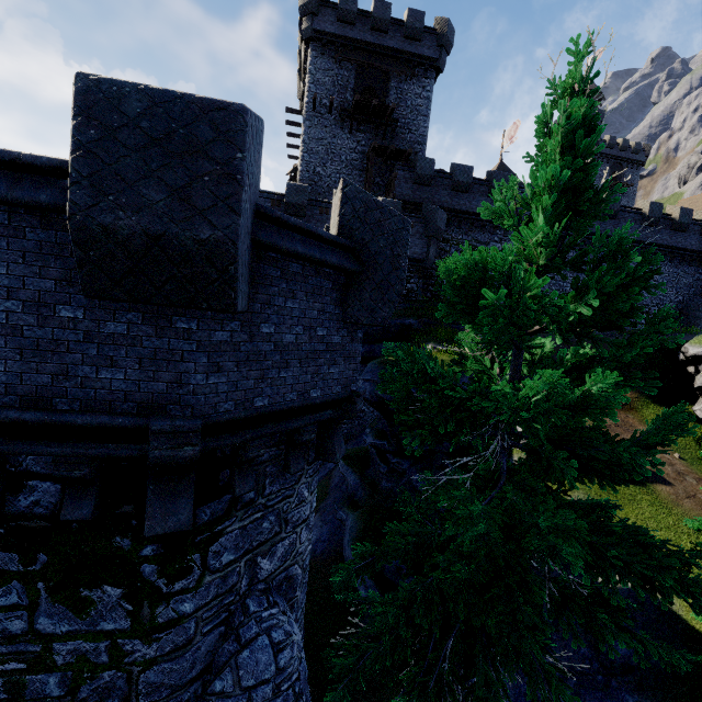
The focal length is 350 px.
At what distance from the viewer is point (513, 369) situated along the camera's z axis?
231 inches

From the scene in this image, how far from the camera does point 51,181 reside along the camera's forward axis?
3.40m

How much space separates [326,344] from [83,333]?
3.05m

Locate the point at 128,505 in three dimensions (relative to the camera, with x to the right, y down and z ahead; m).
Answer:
(-2.71, 1.88, 4.28)

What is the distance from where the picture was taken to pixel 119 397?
147 inches

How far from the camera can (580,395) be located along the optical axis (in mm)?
4285

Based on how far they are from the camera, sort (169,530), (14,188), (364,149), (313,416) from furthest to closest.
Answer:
(364,149) > (313,416) > (169,530) > (14,188)

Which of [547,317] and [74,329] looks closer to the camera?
[74,329]

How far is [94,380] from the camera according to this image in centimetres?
369

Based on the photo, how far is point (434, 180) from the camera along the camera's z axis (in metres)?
26.1

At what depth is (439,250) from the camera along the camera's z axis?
27.2m

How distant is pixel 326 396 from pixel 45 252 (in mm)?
3855

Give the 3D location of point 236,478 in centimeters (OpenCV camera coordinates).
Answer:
(-160, 178, 489)

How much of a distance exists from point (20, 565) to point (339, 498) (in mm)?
15266

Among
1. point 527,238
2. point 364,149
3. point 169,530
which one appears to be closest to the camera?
point 169,530

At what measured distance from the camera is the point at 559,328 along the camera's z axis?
5.31 m

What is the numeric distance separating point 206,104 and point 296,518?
240 inches

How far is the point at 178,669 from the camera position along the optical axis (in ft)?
15.6

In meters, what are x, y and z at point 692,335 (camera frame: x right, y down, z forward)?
(24.14, -1.12, 24.80)

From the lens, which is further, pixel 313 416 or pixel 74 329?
pixel 313 416

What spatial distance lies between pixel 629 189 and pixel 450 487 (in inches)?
3064

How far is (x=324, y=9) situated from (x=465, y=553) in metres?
34.6

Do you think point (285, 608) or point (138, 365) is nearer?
point (138, 365)
